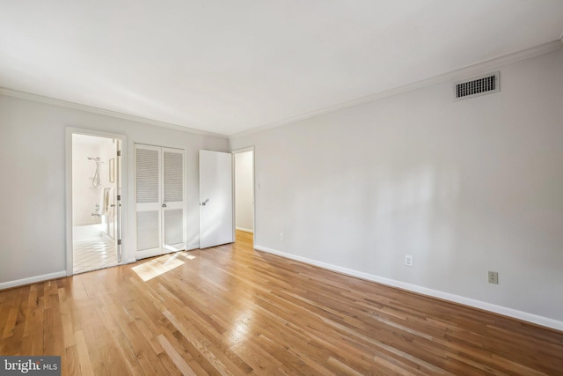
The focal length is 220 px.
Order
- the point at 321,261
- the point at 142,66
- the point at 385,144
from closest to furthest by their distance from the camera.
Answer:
the point at 142,66 → the point at 385,144 → the point at 321,261

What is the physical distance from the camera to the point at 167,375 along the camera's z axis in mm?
1521

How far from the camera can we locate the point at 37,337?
6.28 feet

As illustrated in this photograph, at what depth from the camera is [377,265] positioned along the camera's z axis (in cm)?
306

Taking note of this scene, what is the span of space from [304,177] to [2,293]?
423 cm

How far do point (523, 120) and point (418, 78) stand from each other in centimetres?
107

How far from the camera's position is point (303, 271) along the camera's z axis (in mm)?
3475

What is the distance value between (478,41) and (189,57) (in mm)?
2635

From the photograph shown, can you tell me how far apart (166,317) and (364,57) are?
320 centimetres

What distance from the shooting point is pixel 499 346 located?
1.81 m

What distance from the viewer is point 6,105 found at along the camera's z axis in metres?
2.87

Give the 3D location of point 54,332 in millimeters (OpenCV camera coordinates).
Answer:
(-2004, 1276, 1990)

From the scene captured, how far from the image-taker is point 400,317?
7.30 ft

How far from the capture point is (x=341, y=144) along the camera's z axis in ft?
11.2

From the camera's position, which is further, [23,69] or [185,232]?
[185,232]

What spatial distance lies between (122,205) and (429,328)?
177 inches

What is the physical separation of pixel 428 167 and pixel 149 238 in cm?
457

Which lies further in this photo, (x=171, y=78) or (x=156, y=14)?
(x=171, y=78)

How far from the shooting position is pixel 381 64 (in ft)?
7.66

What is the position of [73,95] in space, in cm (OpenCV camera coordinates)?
(-281, -125, 303)

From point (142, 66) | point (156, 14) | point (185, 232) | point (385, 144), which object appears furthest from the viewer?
point (185, 232)

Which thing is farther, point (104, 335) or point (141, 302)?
point (141, 302)

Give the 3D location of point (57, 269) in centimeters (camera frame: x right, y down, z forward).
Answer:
(-318, 116, 319)
